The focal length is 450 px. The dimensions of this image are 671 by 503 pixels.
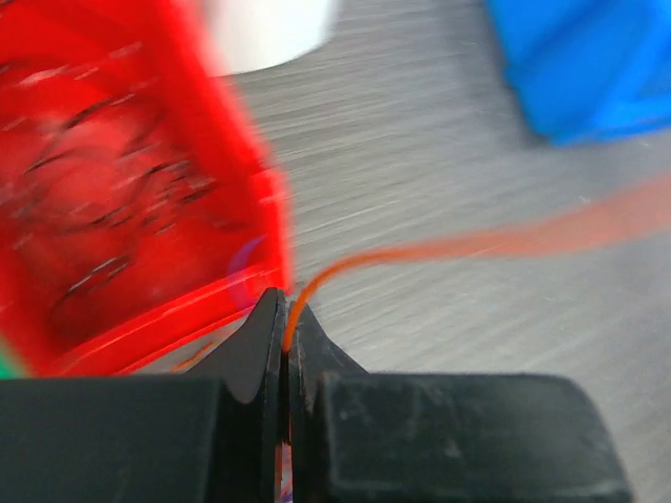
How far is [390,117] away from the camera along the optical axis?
1.041 ft

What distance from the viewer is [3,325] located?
0.146m

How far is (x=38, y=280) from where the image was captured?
21.3 cm

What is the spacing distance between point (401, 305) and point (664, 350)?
0.227 metres

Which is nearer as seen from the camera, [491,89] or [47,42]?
[47,42]

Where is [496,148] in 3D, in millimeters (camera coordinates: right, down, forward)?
(118, -77, 347)

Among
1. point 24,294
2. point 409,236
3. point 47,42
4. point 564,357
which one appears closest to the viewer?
point 24,294

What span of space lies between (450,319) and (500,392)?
27.6 centimetres

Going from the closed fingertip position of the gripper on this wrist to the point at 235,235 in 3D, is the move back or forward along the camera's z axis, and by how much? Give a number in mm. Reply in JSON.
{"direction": "forward", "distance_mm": 90}

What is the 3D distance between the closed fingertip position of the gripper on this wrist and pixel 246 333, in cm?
4.5

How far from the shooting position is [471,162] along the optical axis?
0.335m

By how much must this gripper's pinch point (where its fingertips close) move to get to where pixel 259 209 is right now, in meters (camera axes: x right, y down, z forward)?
(-0.017, -0.037, 0.047)

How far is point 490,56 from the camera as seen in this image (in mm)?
365

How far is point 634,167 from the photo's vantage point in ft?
1.309

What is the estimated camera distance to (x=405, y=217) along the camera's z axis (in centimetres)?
30.5

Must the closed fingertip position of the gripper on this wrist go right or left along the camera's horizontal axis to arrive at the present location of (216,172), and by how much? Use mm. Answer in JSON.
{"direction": "left", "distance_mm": 42}

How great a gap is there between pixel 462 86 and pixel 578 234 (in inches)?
5.59

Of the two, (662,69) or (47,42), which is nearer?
(47,42)

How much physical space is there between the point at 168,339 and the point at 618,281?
1.099ft

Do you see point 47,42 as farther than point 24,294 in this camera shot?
Yes

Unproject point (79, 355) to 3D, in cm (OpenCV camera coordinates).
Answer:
(-10.5, 4.3, 17.6)

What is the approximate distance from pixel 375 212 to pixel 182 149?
0.126 meters

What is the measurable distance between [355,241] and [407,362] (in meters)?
0.081

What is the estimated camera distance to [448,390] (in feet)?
0.114

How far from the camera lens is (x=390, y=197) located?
11.98 inches

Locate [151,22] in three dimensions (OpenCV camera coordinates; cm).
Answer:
(-8.9, -11.1, 21.1)

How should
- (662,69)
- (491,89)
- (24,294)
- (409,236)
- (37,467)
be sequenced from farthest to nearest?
1. (662,69)
2. (491,89)
3. (409,236)
4. (24,294)
5. (37,467)
